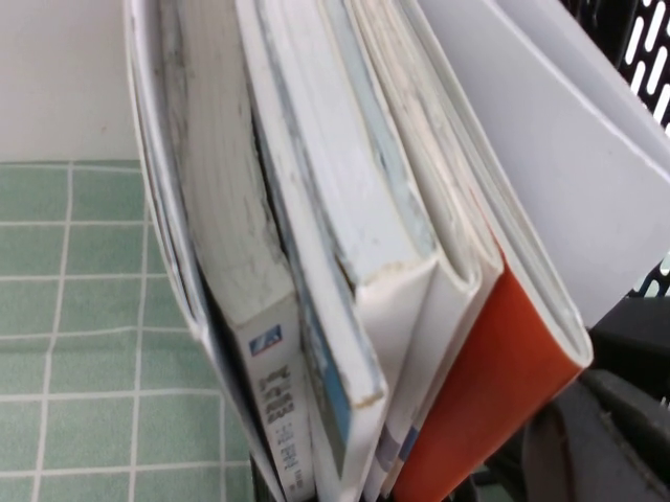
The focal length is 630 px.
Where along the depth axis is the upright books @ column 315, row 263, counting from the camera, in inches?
Maybe 3.7 inches.
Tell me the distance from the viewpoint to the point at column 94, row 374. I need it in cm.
It's roughly 38.0 centimeters from the lens.
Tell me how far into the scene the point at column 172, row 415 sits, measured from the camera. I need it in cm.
Looks like 37.6 centimeters.
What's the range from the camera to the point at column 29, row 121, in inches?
16.5 inches, roughly.
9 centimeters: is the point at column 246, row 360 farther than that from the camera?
Yes
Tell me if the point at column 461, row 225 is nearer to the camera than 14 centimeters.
Yes
